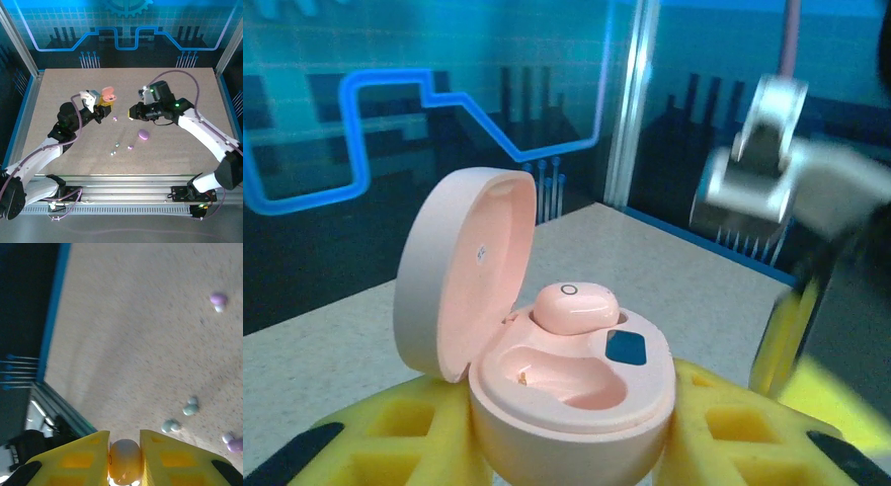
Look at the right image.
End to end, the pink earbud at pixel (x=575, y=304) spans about 2.1 centimetres.
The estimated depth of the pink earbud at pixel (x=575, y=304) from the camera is 8.8 centimetres.
